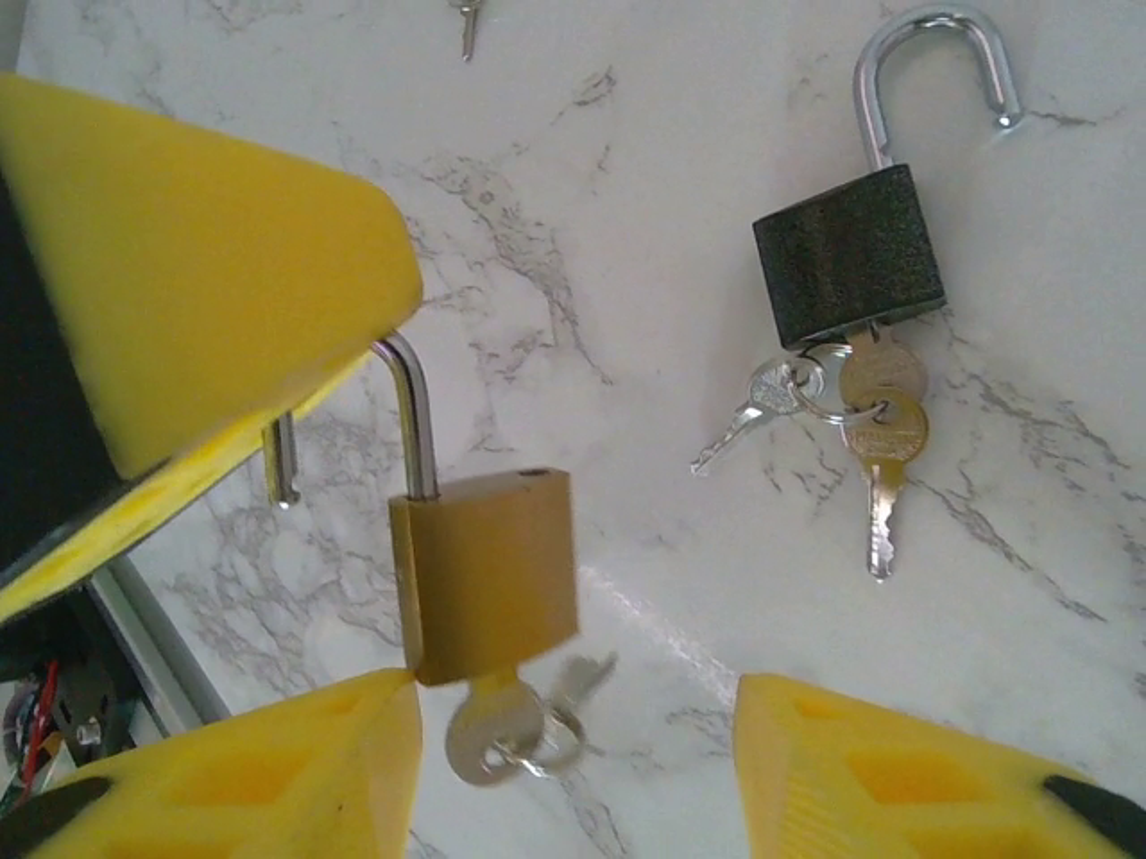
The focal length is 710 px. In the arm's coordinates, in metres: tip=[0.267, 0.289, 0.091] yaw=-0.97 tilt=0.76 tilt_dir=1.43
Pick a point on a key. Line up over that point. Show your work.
Key: pixel (487, 738)
Spot straight below the gripper: (782, 612)
Gap right in the image ≈ -0.009 m
Gap up in the image ≈ -0.003 m
Image right, in the arm's axes = (cos(yaw), sin(yaw)) = (cos(-0.97), sin(-0.97)) = (0.565, -0.825)
Image up, in the arm's axes = (-sin(yaw), cos(yaw)) = (0.825, 0.565)
Move = gap right × image right + gap up × image up = -0.009 × (0.565, -0.825) + (-0.003) × (0.825, 0.565) = (-0.008, 0.006) m
New position = tip + move = (0.267, 0.289) + (-0.008, 0.006) = (0.259, 0.295) m
Length of the move = √((-0.008)² + 0.006²) = 0.010 m
Lined up already (within 0.02 m)? 0.010 < 0.02, so yes
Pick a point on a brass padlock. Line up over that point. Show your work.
Brass padlock: pixel (484, 573)
Spot straight below the gripper: (782, 612)
Gap right in the image ≈ -0.006 m
Gap up in the image ≈ 0.019 m
Image right, in the arm's axes = (cos(yaw), sin(yaw)) = (cos(-0.97), sin(-0.97)) = (0.565, -0.825)
Image up, in the arm's axes = (-sin(yaw), cos(yaw)) = (0.825, 0.565)
Move = gap right × image right + gap up × image up = -0.006 × (0.565, -0.825) + 0.019 × (0.825, 0.565) = (0.012, 0.016) m
New position = tip + move = (0.267, 0.289) + (0.012, 0.016) = (0.279, 0.305) m
Length of the move = √(0.012² + 0.016²) = 0.02000 m
Lined up already (within 0.02 m)? 0.02000 ≥ 0.02, so no
